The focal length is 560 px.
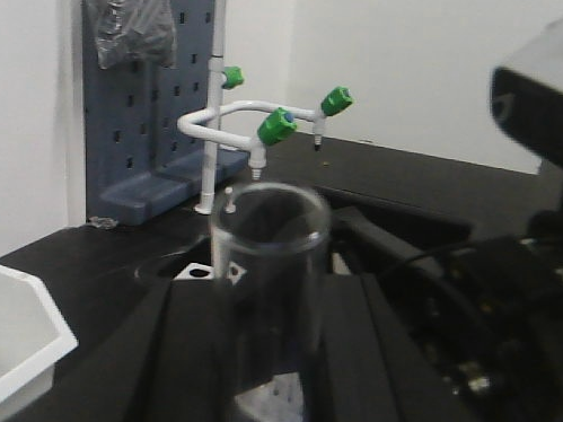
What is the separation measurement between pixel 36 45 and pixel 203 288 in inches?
30.80

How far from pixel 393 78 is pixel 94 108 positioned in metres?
0.894

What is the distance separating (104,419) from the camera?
0.073 metres

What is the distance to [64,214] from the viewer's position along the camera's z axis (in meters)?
0.912

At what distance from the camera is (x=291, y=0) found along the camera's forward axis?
1510 mm

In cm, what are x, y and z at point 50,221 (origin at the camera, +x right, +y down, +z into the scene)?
(-36.9, 1.7, 88.5)

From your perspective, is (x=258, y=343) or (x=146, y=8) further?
(x=146, y=8)

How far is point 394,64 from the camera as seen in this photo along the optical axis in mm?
1489

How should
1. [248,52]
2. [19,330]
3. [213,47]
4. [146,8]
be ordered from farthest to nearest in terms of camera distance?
[248,52] → [213,47] → [146,8] → [19,330]

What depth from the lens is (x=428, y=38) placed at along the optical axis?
1.437 m

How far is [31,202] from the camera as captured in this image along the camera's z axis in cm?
84.0

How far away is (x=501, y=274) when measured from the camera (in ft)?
0.689

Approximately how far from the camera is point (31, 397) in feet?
1.705

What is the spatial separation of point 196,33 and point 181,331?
105.6 centimetres

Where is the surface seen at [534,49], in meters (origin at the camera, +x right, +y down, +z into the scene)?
(0.082, -0.053, 0.182)

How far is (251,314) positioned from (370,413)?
2.5 cm

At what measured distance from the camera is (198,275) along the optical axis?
689 mm

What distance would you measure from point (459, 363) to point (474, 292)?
3.0 centimetres

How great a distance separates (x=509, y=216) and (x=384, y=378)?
3.862 feet

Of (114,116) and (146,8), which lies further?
(114,116)

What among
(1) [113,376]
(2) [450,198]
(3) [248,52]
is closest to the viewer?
(1) [113,376]

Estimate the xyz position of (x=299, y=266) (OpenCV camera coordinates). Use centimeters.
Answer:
(0.3, 0.9, 9.1)

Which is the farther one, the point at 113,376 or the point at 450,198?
the point at 450,198
